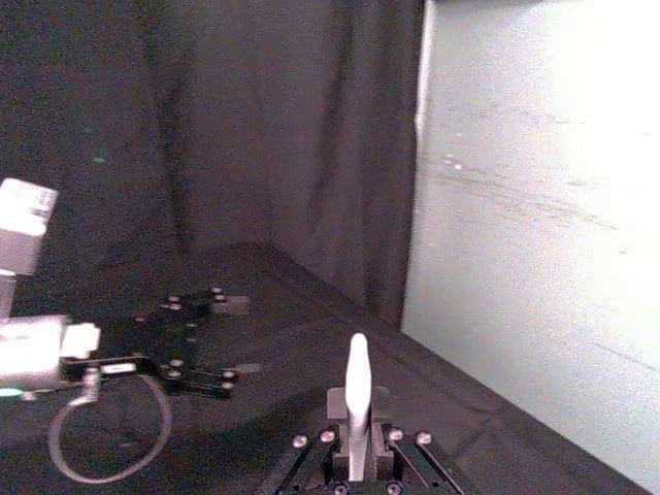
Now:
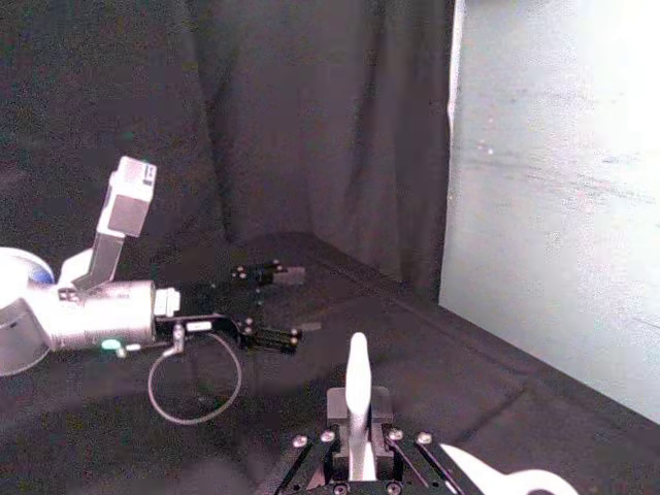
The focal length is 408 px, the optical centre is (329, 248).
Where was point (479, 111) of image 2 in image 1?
[447, 125]
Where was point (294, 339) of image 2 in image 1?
[228, 384]
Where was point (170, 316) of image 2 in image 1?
[84, 357]
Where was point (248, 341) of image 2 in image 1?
[174, 386]
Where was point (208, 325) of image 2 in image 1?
[130, 366]
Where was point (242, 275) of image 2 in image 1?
[176, 307]
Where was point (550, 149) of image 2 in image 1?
[517, 167]
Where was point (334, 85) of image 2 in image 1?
[298, 90]
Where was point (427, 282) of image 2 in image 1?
[392, 296]
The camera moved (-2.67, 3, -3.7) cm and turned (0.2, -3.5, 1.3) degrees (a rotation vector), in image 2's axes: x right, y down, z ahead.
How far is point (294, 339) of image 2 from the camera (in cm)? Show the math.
Match in image 1: (228, 384)
Lens distortion: small
Corrected for the turn = (228, 384) rotated by (-0.2, 3.5, -1.3) degrees = (257, 386)
Disparity in y = 386 - 339 = 47 px
Pixels from centre = 386 - 248 = 138 px
Depth = (focal length * move down - pixels from centre * move ahead) / disparity = (408 * 3 - 138 * (-3.7)) / 47 = (1224 - (-510.6)) / 47 = 1734.6 / 47 = 36.9 cm
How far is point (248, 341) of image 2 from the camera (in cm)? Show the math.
Match in image 1: (174, 386)
Lens distortion: small
Corrected for the turn = (174, 386) rotated by (-0.2, 3.5, -1.3) degrees = (205, 388)
Disparity in y = 388 - 341 = 47 px
Pixels from centre = 388 - 248 = 140 px
Depth = (focal length * move down - pixels from centre * move ahead) / disparity = (408 * 3 - 140 * (-3.7)) / 47 = (1224 - (-518)) / 47 = 1742 / 47 = 37.1 cm
